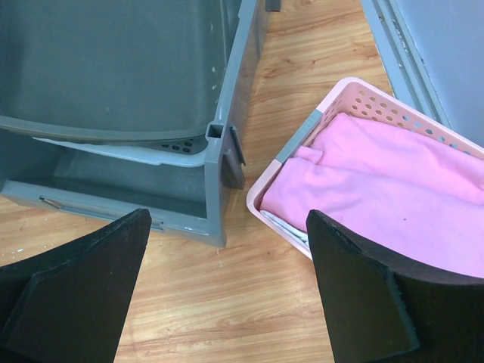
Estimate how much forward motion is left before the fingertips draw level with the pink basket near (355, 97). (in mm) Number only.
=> 239
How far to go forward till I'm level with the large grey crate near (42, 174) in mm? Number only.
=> 186
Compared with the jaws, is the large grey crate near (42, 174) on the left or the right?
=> left
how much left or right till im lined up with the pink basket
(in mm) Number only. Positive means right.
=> 154
